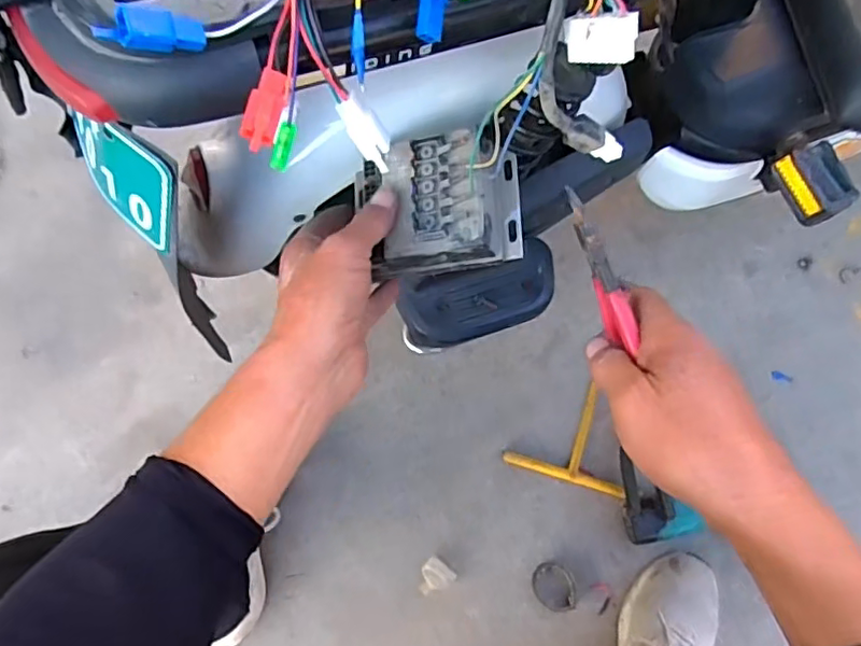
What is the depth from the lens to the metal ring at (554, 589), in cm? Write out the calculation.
Edge pixels: (554, 560), (554, 612)
Real size across the view: about 6.2 cm
Size in pixels = 612 - 560 = 52 px
Focal length: about 630 px
Depth = focal length * real size / size in pixels = 630 * 6.2 / 52 = 75.1 cm
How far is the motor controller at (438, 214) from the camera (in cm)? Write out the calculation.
Edge pixels: (354, 203), (517, 173)
Real size across the view: about 10.8 cm
Size in pixels = sqrt((517 - 354)^2 + (203 - 173)^2) = 166 px
Depth = focal length * real size / size in pixels = 630 * 10.8 / 166 = 41.0 cm
